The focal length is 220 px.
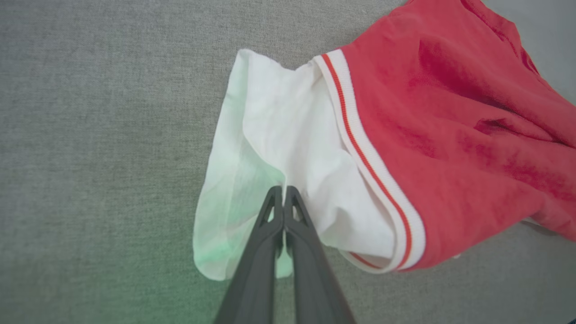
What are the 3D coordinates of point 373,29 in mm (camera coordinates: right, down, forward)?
(59, -85, 148)

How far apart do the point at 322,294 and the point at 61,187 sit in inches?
4.78

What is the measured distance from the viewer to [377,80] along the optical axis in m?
0.136

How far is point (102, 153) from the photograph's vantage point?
0.104 metres

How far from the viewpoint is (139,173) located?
0.106 metres

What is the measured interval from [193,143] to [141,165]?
26 millimetres

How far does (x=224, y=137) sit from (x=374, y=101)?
87 millimetres

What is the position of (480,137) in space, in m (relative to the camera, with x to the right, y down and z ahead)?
(0.133, -0.012, 0.146)

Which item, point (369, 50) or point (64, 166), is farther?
point (369, 50)

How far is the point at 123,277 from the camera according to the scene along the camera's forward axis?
9.6cm

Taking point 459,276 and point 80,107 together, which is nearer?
point 80,107

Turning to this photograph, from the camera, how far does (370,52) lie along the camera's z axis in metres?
0.139

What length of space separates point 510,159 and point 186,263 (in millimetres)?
219

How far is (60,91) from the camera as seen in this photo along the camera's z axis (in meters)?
0.107

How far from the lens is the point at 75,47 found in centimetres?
11.6

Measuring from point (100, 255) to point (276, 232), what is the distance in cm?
8.6

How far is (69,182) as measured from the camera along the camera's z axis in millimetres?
98

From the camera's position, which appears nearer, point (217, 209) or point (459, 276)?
point (217, 209)

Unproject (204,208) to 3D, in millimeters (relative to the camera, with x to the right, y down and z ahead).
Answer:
(-39, 26, 106)

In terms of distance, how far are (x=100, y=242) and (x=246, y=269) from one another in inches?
3.22

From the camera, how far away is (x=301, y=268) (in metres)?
0.063
